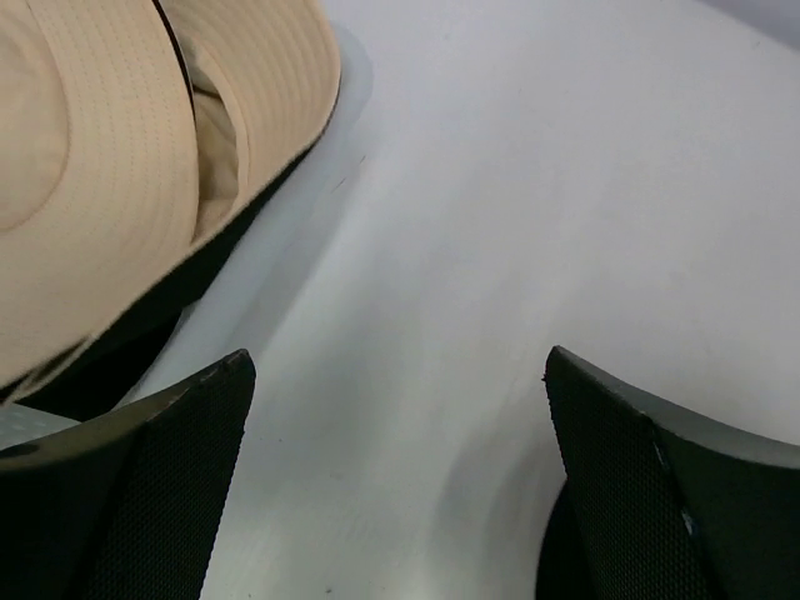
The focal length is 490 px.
Operator: so is the wide beige hat near <86, 161> left of the tool tip or what
True or false?
Robot: true
Operator: Along the line the hand is pointing, how far ahead of the fingertips does the wide beige hat near <86, 161> lie?
Robot: Approximately 12.8 centimeters.
